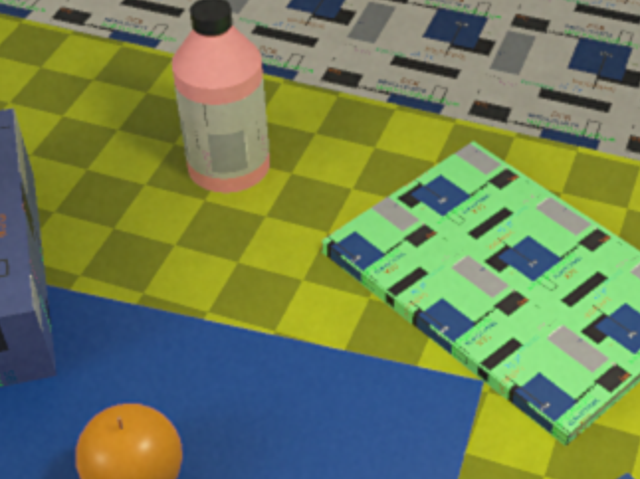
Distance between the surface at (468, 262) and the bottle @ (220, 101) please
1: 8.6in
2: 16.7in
1
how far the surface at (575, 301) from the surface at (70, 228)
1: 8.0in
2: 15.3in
2
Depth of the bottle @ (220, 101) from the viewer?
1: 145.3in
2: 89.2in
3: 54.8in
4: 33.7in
4
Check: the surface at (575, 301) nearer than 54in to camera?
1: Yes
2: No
1
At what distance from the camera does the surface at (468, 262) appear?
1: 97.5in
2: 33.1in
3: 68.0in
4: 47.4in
2
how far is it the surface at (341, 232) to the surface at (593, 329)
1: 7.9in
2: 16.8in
1
